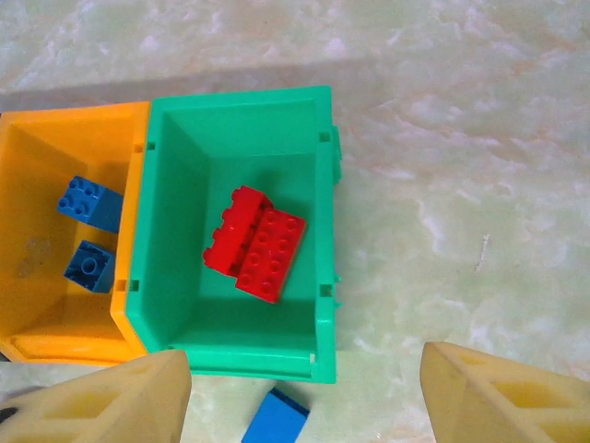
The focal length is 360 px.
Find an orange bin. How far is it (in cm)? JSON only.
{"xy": [53, 322], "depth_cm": 28.7}
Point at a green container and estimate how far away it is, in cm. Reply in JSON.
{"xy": [271, 142], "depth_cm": 27.5}
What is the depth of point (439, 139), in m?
0.279
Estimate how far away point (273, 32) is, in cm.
32.8
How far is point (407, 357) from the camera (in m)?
0.249
